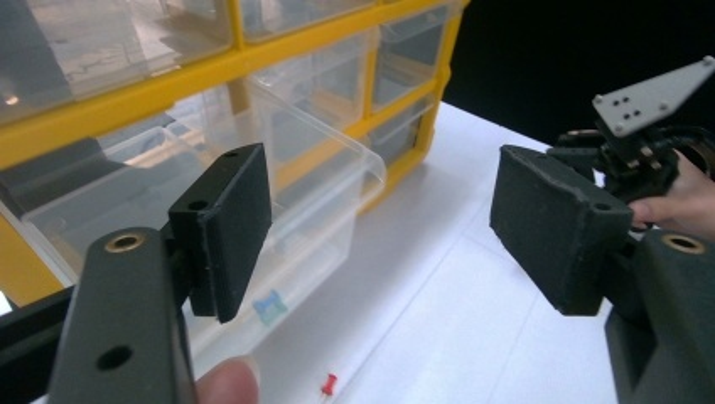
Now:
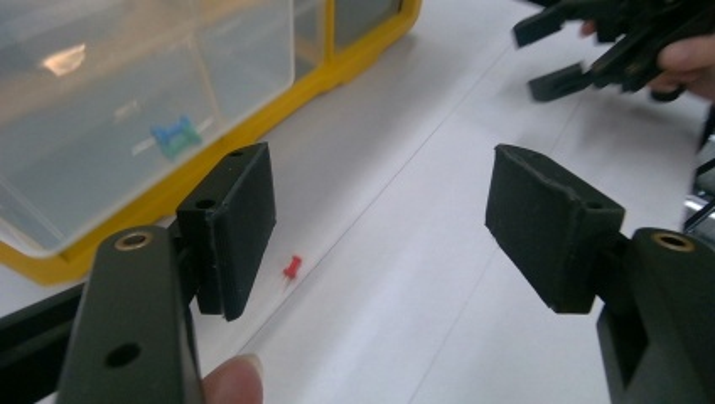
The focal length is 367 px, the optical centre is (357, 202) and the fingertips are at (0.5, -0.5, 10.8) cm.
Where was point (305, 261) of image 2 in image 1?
[339, 379]
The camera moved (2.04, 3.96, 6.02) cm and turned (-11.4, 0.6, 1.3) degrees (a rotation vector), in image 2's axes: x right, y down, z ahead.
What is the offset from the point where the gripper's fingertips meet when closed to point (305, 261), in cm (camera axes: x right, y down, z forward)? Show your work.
In image 1: (339, 379)
Lens distortion: small
Corrected for the turn = (339, 379) rotated by (11.4, -0.6, -1.3) degrees = (339, 296)
Parallax in y = 296 − 261 = 35 px
Pixels from centre = 296 − 202 = 94 px
Depth = (focal length × move down − pixels from centre × move ahead) / parallax = (367 × 3.96 − 94 × 6.02) / 35 = (1453.32 − 565.88) / 35 = 887.44 / 35 = 25.4 cm
Right of the camera = (x − centre x) × depth / focal length = (305 − 357) × 25.4 / 367 = -3.6 cm
Down from the camera = (y − centre y) × depth / focal length = (261 − 202) × 25.4 / 367 = 4.1 cm
From the fingertips = (right, down, depth) − fingertips = (-3.6, 4.1, 25.4) − (0.5, -0.5, 10.8) = (-4.1, 4.6, 14.6) cm
Between the fingers? no
